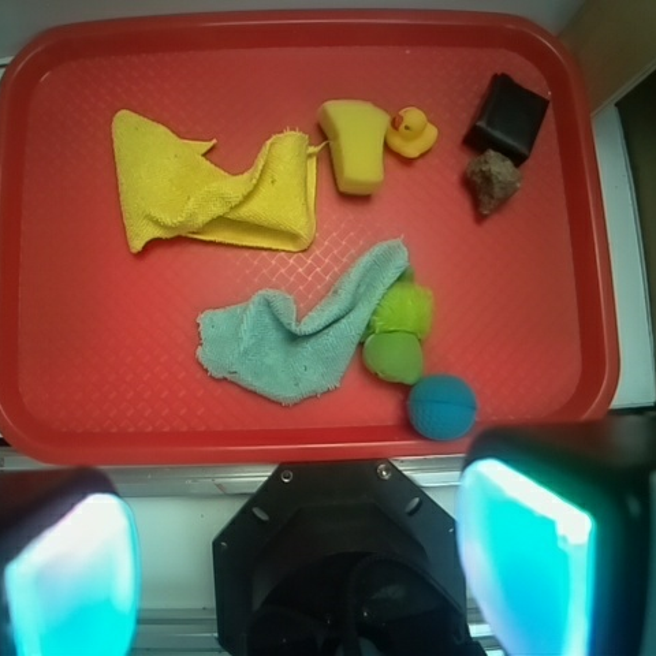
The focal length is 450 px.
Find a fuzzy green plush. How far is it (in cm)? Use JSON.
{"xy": [398, 339], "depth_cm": 26.2}
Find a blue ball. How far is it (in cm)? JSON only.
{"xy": [443, 407], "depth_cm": 26.0}
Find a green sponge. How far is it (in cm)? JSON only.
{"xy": [354, 142], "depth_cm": 27.1}
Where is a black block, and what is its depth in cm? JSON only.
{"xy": [509, 118], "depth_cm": 28.1}
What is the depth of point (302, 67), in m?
0.306
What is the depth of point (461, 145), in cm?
30.3
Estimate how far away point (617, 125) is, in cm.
31.4
